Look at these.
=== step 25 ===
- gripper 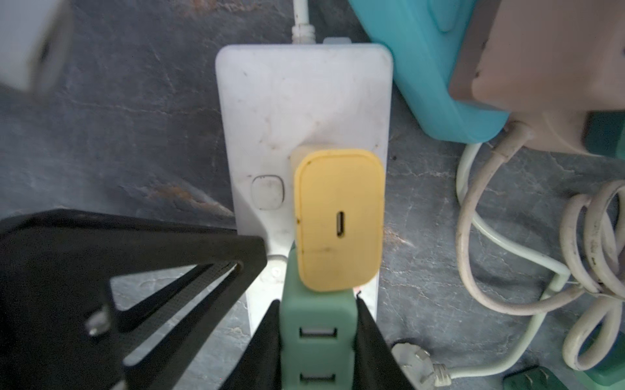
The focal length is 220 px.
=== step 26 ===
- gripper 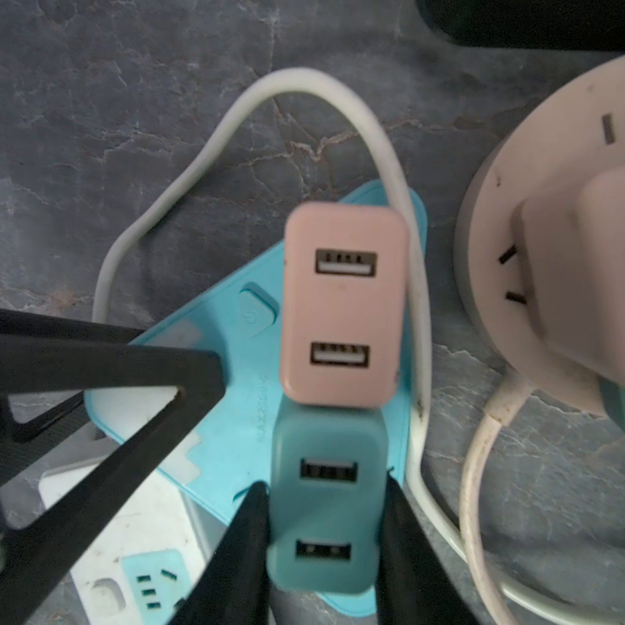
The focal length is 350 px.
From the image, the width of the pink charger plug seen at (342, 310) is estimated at 2.7 centimeters.
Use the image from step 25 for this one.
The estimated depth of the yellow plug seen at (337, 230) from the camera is 7.0 centimeters.
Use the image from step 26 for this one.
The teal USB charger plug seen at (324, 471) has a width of 2.6 centimeters.
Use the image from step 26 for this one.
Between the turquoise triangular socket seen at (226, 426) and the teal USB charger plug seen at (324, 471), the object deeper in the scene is the turquoise triangular socket.
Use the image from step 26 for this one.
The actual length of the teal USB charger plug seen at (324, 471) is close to 4.0 centimeters.
